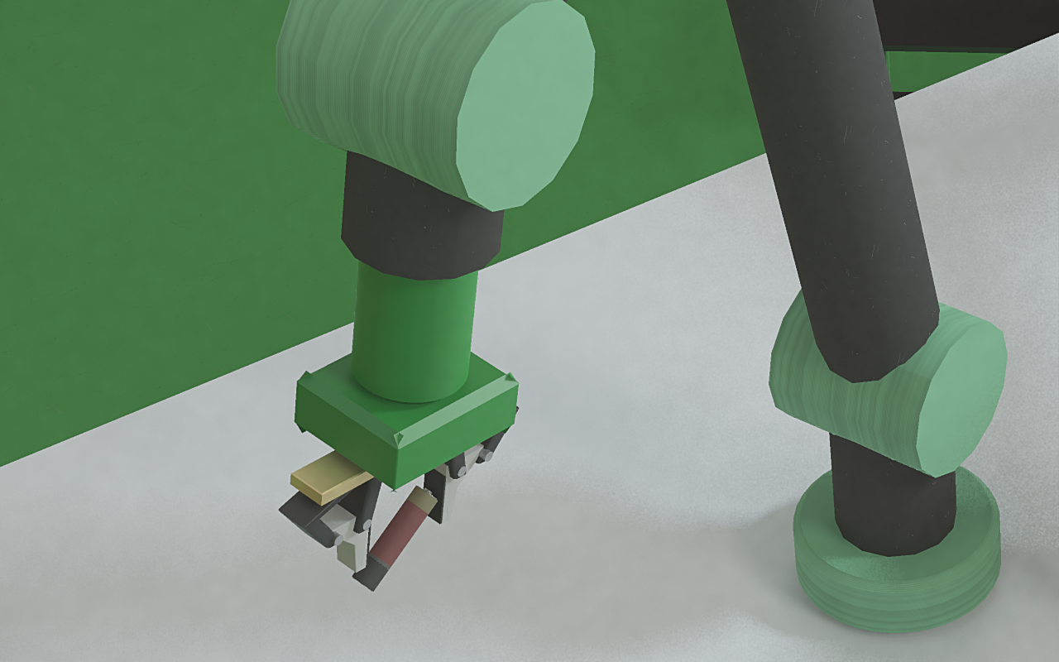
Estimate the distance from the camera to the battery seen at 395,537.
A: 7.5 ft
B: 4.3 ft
B
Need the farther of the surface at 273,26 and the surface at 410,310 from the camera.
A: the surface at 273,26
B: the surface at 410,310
A
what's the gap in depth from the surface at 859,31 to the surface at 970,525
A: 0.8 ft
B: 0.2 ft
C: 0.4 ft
A
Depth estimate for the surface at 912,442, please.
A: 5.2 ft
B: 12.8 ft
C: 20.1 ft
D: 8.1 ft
A
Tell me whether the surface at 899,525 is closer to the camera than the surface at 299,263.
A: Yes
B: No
A
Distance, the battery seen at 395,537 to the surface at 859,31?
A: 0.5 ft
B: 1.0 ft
B
